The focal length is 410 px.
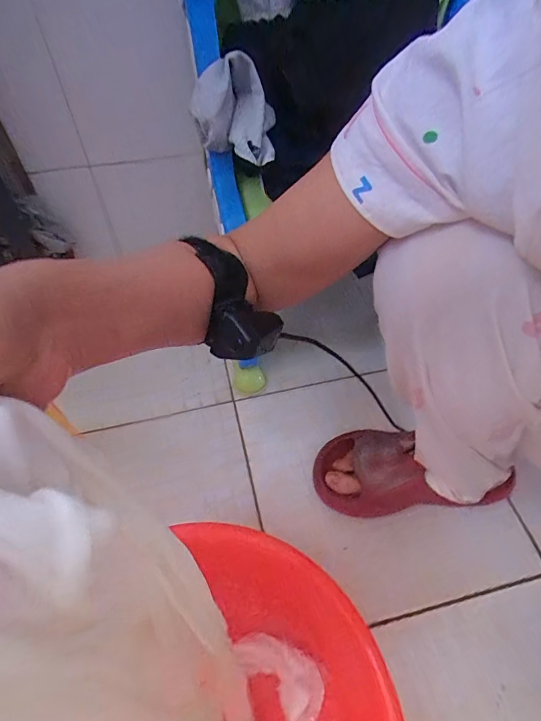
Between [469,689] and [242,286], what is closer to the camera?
[242,286]

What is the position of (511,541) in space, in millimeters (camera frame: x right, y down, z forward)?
(297, 224, 506)

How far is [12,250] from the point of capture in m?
0.618

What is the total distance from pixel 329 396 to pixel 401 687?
0.356m

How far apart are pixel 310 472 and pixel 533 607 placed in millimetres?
294

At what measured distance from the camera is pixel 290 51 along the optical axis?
1.471 feet

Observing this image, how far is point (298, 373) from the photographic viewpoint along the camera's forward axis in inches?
25.73

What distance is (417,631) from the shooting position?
45.8 cm

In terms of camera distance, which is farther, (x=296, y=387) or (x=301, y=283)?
(x=296, y=387)

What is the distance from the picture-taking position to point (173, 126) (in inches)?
27.70

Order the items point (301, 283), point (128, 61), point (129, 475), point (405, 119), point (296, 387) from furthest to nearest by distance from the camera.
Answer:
point (296, 387)
point (129, 475)
point (128, 61)
point (301, 283)
point (405, 119)

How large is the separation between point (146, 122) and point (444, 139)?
22.28 inches

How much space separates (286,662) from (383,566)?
15.9 cm

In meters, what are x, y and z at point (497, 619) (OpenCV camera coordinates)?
(0.256, 0.292, 0.462)

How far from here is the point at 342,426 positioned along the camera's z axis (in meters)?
0.606

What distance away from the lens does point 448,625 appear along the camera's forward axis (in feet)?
1.505

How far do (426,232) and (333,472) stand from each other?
0.380 metres

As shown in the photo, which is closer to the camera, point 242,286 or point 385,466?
point 242,286

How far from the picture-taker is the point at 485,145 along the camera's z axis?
17.9cm

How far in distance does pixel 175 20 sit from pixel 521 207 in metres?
0.532

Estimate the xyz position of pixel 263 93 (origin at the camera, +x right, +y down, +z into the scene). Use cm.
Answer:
(-0.8, -29.7, 45.7)

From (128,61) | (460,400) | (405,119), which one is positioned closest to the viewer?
(405,119)

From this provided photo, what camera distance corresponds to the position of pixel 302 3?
432 mm
